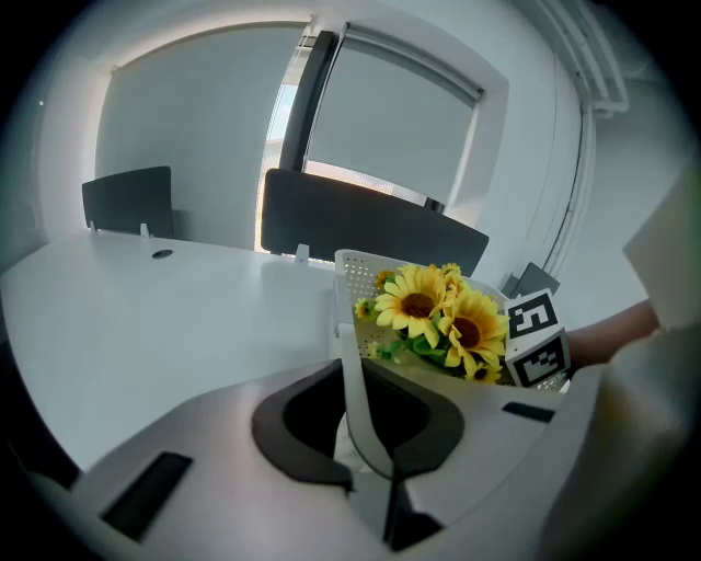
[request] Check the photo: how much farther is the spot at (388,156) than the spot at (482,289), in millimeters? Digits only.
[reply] 293
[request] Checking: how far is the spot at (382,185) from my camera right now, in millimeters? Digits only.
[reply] 724
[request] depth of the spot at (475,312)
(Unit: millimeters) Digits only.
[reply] 146
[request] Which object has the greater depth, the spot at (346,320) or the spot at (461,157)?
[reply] spot at (461,157)
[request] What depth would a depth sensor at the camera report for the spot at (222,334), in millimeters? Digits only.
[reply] 217
